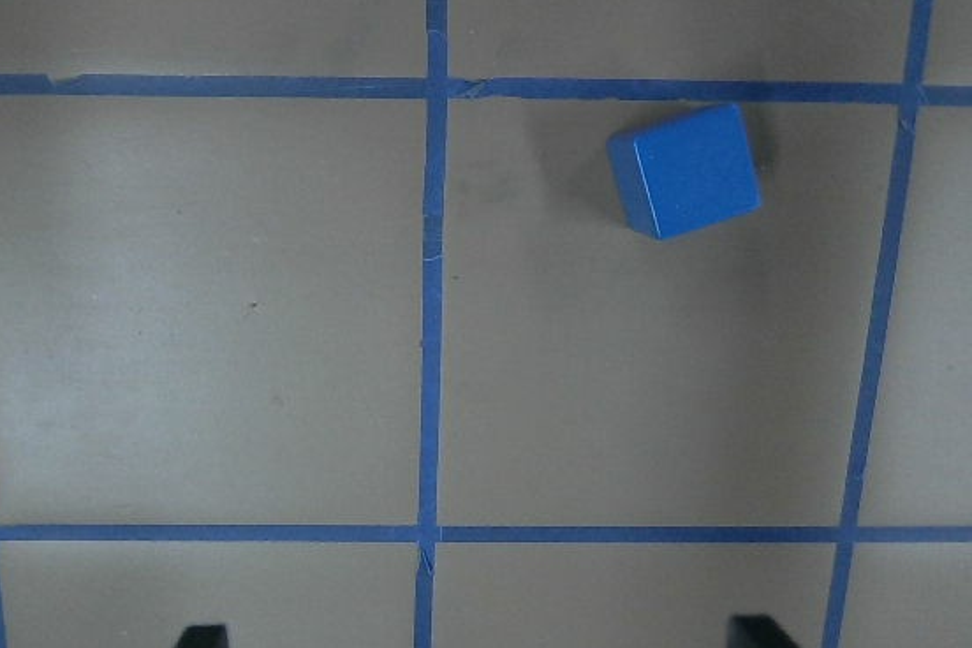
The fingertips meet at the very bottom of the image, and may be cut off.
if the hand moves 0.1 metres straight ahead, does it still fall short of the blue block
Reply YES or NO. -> YES
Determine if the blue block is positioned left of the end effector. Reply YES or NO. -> NO
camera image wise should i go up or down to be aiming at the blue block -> up
